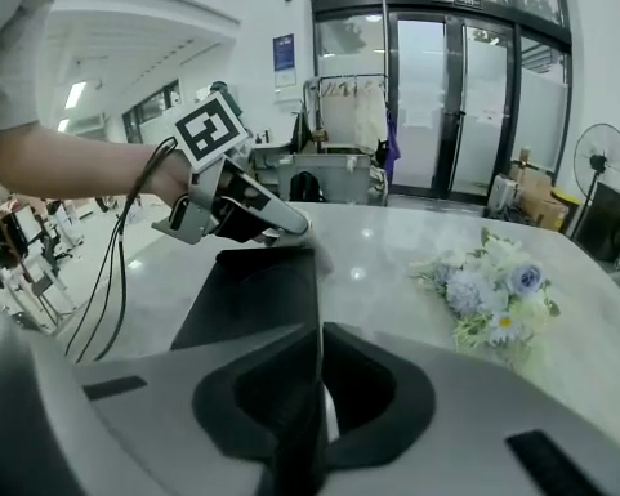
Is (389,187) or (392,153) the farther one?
(389,187)

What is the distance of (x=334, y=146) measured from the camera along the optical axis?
242.5cm

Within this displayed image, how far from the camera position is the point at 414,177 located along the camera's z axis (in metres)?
2.34

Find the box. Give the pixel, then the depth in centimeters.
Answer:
(253, 293), 20.9 centimeters

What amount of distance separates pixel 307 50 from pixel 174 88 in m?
2.75

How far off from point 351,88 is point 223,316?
2485mm

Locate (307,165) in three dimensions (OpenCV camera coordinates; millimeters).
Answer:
(-34, -926, 2060)

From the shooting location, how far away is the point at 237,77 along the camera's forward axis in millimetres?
2047

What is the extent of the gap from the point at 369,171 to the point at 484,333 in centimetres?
197.2

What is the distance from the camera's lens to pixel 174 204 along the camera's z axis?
197 millimetres

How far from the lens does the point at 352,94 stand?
185.5 cm

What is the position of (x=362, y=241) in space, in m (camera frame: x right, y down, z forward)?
(0.110, -0.012, 0.395)

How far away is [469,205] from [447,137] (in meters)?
0.98

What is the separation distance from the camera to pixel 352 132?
220.9 centimetres

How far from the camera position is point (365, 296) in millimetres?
278

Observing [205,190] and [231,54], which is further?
[231,54]

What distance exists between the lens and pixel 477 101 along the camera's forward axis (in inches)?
57.44

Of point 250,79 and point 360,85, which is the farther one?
point 250,79
